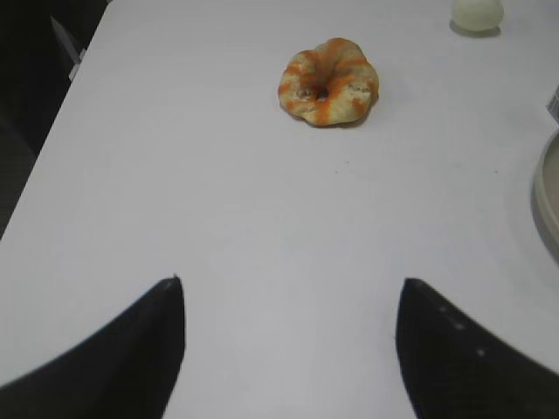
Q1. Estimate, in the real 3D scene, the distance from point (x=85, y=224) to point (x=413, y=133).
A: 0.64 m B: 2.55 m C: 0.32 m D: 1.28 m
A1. C

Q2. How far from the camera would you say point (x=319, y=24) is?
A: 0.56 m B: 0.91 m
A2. A

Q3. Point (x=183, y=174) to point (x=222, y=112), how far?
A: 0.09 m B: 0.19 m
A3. A

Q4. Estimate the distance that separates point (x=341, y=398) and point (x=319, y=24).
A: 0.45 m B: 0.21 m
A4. A

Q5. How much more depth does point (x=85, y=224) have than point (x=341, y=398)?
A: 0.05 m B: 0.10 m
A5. B

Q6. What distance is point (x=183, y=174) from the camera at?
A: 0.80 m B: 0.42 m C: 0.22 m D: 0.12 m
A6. B

